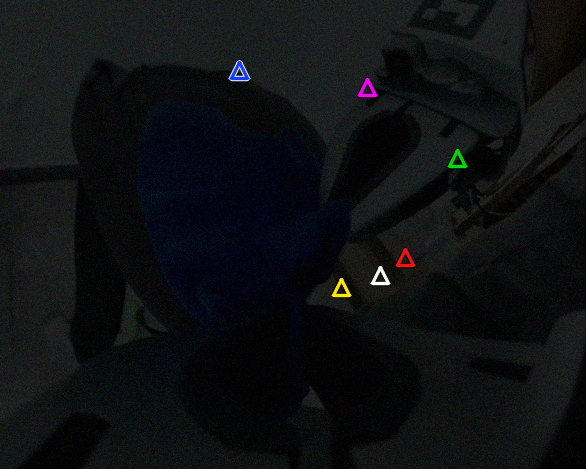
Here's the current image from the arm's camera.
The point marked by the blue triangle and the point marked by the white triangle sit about 1249 mm from each other.
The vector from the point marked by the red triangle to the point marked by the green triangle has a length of 1321 mm.
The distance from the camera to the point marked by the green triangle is 82 mm.
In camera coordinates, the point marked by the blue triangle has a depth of 587 mm.
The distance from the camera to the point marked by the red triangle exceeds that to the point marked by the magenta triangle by 254 mm.
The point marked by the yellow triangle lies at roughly 994 mm from the camera.
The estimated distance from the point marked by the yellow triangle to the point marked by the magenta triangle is 1193 mm.
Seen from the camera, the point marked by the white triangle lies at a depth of 1092 mm.
